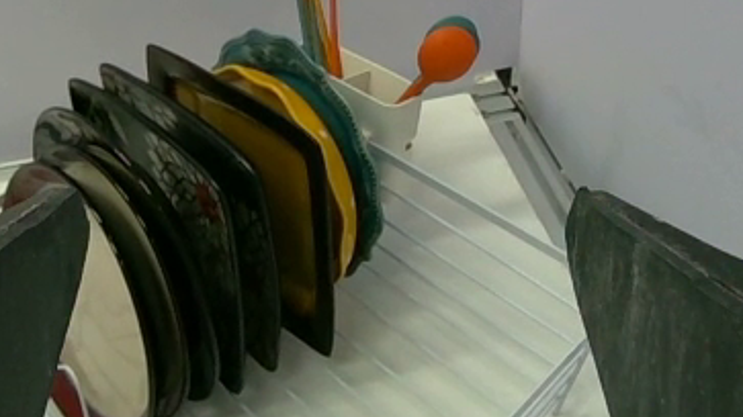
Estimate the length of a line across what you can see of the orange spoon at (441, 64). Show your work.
Actual size: about 3.7 cm
Opposite edges: (418, 53), (464, 75)
Apparent size = sqrt((464 - 418)^2 + (75 - 53)^2) = 51 px
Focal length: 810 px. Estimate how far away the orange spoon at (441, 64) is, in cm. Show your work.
Distance from the camera = focal length * actual size / apparent size = 810 * 3.7 / 51 = 58.8 cm
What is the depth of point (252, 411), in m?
0.575
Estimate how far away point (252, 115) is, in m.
0.523
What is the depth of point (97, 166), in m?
0.513
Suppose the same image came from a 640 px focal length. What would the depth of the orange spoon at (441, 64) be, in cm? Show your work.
Distance from the camera = focal length * actual size / apparent size = 640 * 3.7 / 51 = 46.4 cm
